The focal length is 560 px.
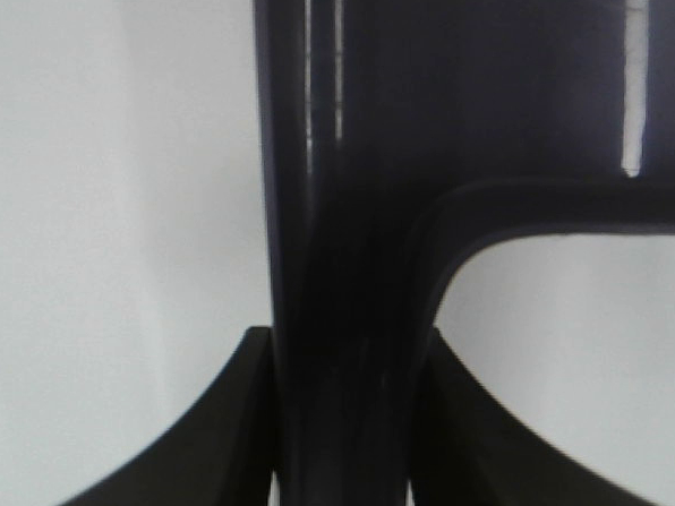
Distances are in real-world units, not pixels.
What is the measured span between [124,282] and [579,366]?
0.546 feet

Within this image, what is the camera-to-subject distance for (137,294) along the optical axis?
0.198 meters

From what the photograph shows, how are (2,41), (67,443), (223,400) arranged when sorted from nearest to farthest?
(223,400), (2,41), (67,443)

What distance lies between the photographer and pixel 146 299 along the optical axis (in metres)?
0.199

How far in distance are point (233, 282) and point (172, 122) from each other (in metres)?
0.058

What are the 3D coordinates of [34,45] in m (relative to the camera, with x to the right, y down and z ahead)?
(-0.093, -0.064, 0.170)

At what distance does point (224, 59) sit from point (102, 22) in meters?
0.038

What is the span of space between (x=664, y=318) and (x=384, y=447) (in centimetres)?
12.6

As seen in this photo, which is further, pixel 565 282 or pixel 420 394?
pixel 565 282

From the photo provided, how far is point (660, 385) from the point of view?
8.35 inches

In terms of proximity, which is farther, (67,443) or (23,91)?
(67,443)

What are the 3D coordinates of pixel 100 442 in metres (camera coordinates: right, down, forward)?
(-0.090, 0.072, 0.219)

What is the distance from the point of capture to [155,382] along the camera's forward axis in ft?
0.689

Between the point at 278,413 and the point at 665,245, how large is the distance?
0.150m

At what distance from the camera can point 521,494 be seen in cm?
6.6

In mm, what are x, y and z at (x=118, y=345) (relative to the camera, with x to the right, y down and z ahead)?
(-79, 33, 205)

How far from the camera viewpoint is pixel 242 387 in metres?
0.092

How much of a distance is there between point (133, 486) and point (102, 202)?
138 millimetres

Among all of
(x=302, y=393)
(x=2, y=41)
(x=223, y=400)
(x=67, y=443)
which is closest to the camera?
(x=223, y=400)

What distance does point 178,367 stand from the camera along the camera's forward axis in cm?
20.8

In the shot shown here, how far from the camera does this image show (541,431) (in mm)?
218

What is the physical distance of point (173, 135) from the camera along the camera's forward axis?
17.9 cm

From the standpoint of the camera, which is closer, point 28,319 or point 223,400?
point 223,400
